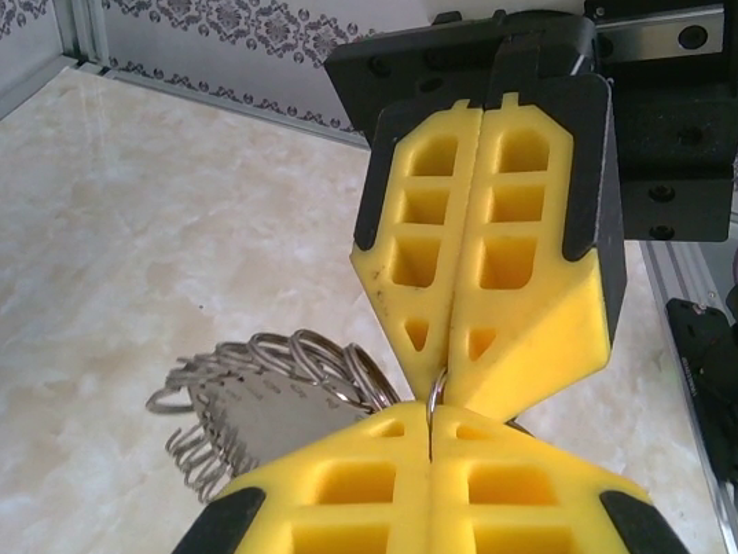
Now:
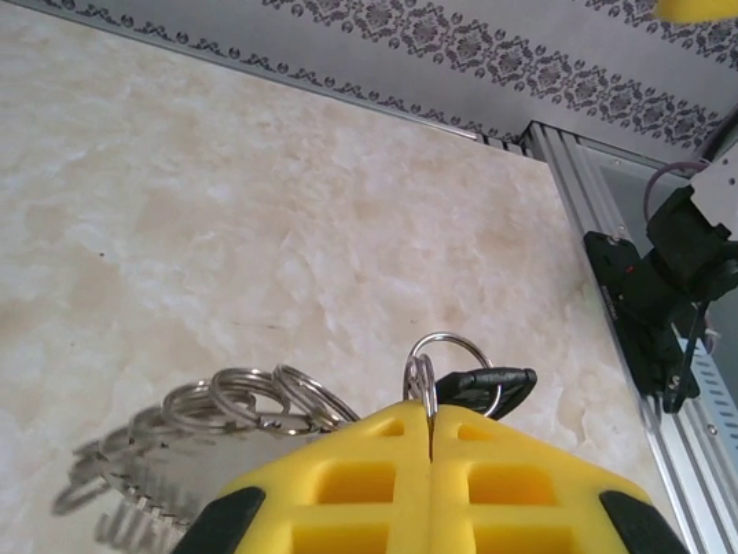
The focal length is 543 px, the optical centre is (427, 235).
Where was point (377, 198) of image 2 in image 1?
hidden
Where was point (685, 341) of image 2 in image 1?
out of view
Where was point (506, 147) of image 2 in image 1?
hidden
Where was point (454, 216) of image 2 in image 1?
hidden
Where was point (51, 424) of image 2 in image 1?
[145, 452]
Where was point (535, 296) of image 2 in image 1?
hidden
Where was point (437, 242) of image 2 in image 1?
hidden
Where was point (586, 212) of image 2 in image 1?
[672, 277]
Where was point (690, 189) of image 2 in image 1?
out of view
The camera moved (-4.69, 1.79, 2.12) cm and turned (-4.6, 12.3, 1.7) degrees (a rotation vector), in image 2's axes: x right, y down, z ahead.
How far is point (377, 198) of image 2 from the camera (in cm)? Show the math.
Same point in image 1: hidden, so can't triangulate
Depth: about 52.8 cm
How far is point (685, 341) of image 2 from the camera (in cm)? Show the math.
Same point in image 1: out of view, so can't triangulate
Depth: about 56.5 cm
